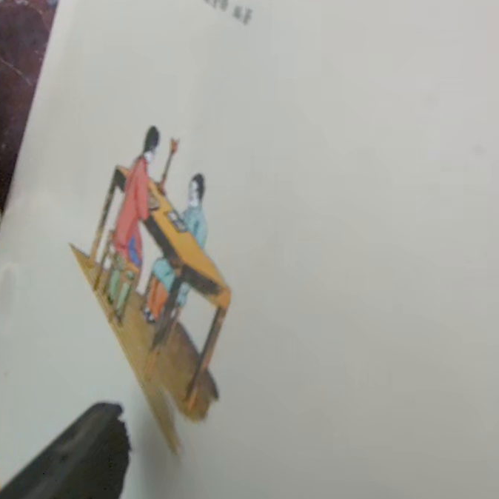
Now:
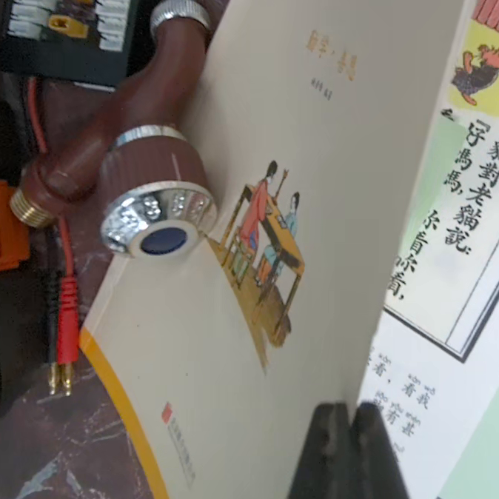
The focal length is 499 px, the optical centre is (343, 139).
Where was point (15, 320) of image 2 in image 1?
out of view
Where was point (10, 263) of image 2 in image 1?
out of view
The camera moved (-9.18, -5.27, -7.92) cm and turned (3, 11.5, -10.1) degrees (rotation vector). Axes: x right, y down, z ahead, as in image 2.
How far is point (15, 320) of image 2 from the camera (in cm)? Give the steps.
In image 1: out of view, so can't triangulate
Estimated depth: about 20.2 cm
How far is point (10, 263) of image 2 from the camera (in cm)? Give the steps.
In image 1: out of view, so can't triangulate
Estimated depth: about 20.7 cm
